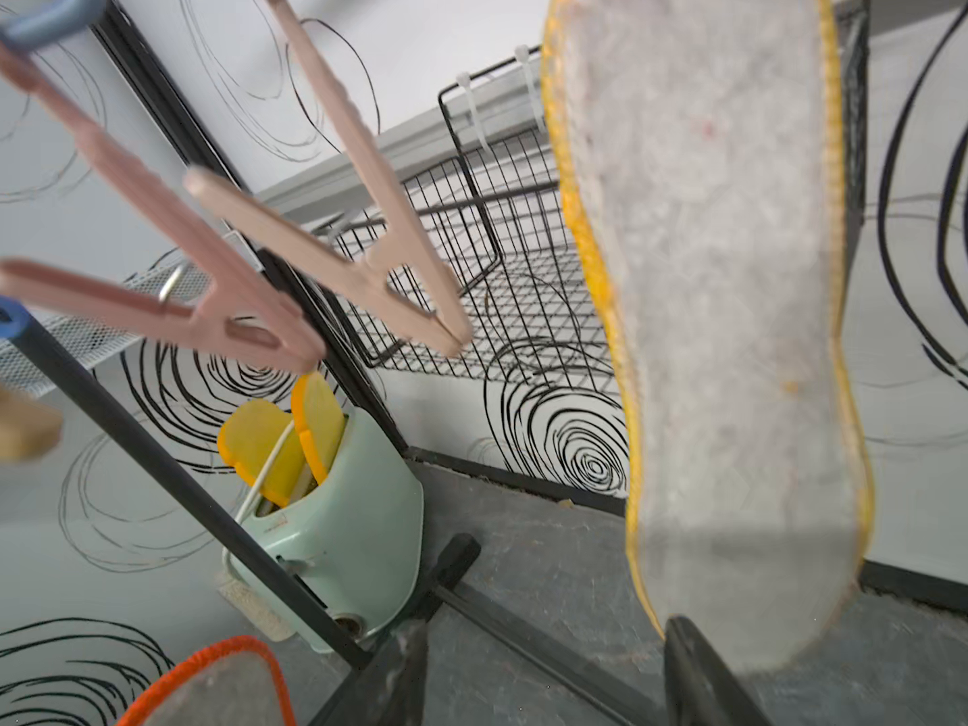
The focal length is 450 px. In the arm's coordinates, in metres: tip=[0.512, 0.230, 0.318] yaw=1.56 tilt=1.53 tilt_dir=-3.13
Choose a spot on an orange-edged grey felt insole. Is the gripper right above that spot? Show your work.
Orange-edged grey felt insole: at (688, 63)
Spot straight below the gripper: below the picture
Gap right in the picture ≈ 0.063 m
Gap up in the picture ≈ 0.052 m
Picture right, in the arm's axes = (cos(yaw), sin(yaw)) = (cos(1.56), sin(1.56)) = (0.011, 1.000)
Picture up, in the arm's axes = (-sin(yaw), cos(yaw)) = (-1.000, 0.011)
Move = gap right × picture right + gap up × picture up = 0.063 × (0.011, 1.000) + 0.052 × (-1.000, 0.011) = (-0.051, 0.064) m
Goal = tip + move = (0.512, 0.230) + (-0.051, 0.064) = (0.461, 0.294) m
Length of the move = √((-0.051)² + 0.064²) = 0.082 m
Lined up (within 0.02 m)? 0.082 ≥ 0.02, so no
